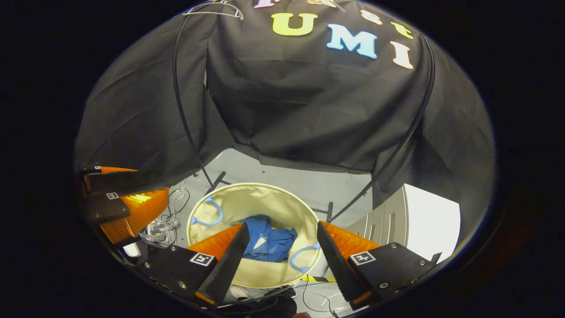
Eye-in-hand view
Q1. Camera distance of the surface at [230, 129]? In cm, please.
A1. Roughly 110.2 cm from the viewpoint.

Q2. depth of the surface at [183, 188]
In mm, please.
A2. Around 870 mm.

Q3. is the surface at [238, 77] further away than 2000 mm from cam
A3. no

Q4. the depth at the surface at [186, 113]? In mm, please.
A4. 768 mm.

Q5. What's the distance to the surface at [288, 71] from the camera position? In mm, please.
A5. It's roughly 697 mm from the lens.

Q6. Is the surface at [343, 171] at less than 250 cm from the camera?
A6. yes

